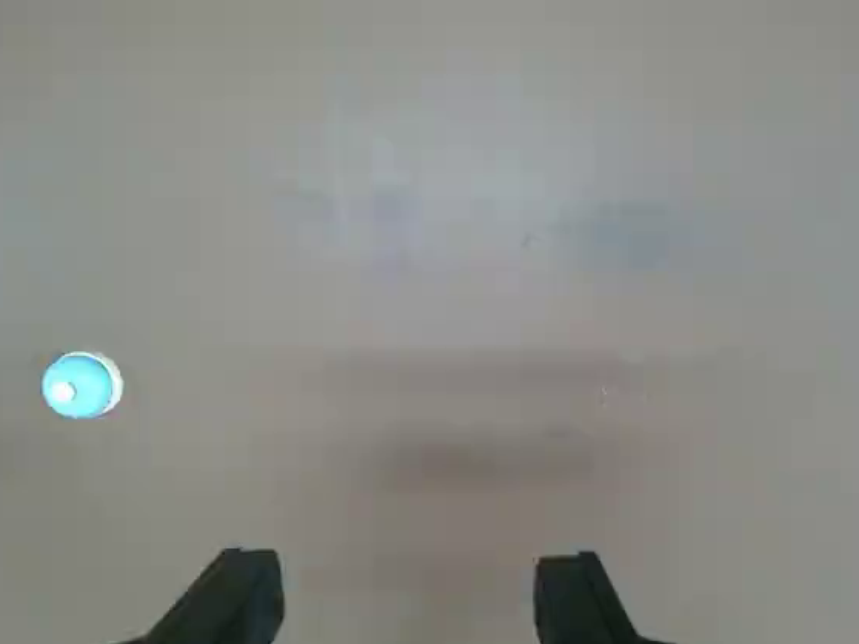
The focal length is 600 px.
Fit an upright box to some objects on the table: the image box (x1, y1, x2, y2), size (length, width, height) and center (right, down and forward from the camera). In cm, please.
- light blue bottle: [42, 351, 123, 419], [5.7, 5.7, 3.9], [-32.2, 5.9, 55.7] cm

